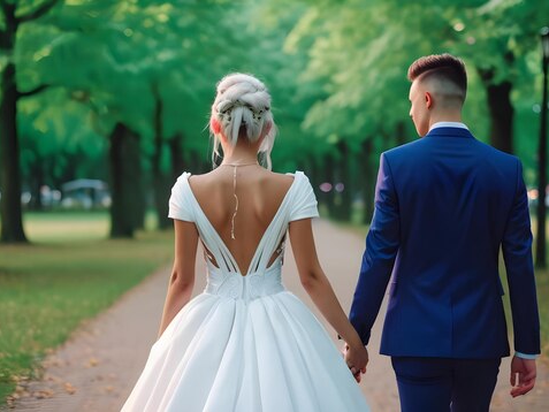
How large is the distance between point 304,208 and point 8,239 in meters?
24.2

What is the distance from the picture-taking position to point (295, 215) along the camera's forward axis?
407 cm

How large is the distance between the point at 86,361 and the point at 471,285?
586cm

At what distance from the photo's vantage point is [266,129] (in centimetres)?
418

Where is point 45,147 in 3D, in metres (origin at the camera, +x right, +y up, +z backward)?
(-11.63, 2.95, -50.77)

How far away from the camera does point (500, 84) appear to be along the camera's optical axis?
22.1m

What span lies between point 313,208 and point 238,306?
52 centimetres

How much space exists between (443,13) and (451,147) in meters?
17.3

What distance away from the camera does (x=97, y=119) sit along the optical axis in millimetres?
29490

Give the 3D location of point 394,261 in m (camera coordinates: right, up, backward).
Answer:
(0.49, -0.23, -4.05)

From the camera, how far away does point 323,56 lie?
31.3 meters

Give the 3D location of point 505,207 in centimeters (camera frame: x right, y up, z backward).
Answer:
(92, -1, -397)

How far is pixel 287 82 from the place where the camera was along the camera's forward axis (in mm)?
43840

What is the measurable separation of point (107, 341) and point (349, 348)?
6.55 metres

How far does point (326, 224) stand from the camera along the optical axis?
4592 centimetres

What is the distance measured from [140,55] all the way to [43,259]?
8127 millimetres

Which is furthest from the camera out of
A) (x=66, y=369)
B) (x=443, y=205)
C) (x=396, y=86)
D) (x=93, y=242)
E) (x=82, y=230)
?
(x=82, y=230)

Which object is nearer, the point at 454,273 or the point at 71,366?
the point at 454,273

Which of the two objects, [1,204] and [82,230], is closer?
[1,204]

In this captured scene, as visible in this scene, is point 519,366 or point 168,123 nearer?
point 519,366

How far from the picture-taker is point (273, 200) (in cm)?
407

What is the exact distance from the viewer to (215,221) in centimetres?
408

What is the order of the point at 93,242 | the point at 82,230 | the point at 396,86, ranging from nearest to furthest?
the point at 396,86, the point at 93,242, the point at 82,230
